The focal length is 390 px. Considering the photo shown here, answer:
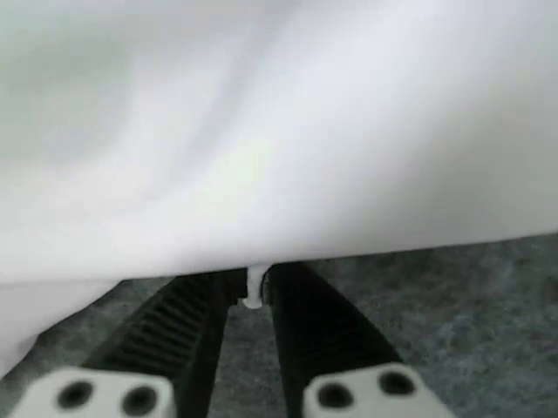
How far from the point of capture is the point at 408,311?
0.121 m

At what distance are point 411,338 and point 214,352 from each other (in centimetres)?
6.4

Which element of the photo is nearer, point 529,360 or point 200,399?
point 200,399

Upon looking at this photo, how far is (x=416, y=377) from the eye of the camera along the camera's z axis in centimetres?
7.7

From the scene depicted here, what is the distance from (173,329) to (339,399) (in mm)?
40

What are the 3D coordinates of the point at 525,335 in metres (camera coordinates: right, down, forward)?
(0.076, 0.040, 0.121)

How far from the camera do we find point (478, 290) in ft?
0.379

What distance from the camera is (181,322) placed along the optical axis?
0.095 metres

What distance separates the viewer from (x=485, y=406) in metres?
0.137

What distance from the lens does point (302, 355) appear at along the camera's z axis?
8.6 cm

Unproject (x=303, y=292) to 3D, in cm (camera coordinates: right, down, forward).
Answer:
(0.8, 2.4, 10.7)

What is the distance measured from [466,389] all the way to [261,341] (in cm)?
7.1

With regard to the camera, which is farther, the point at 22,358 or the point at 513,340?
the point at 22,358

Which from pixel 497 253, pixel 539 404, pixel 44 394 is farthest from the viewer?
pixel 539 404

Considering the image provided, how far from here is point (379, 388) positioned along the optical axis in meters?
0.076

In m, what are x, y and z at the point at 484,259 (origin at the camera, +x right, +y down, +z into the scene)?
(0.058, 0.016, 0.111)

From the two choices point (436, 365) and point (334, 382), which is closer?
point (334, 382)

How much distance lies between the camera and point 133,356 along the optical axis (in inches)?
3.31

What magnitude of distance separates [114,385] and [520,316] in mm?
112

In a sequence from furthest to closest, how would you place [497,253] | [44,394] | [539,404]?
[539,404] > [497,253] > [44,394]

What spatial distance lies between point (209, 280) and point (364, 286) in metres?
0.046

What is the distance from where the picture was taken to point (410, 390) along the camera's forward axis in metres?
0.076

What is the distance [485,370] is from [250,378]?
0.078m
